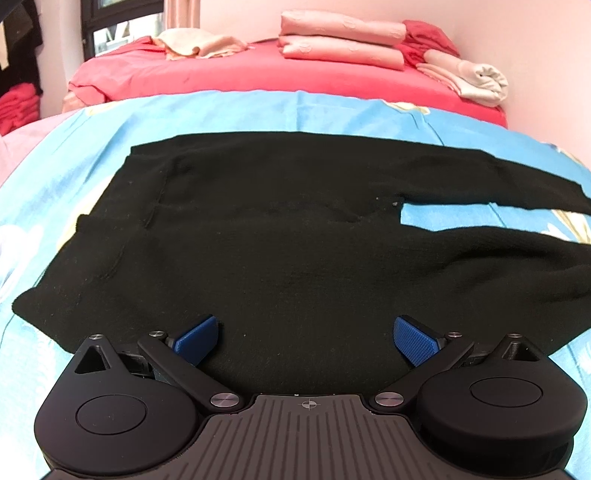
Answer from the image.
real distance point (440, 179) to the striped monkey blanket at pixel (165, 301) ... Not visible
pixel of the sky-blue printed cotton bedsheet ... (259, 114)
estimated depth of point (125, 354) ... 8.2 centimetres
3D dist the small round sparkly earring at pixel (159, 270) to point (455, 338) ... Not in frame
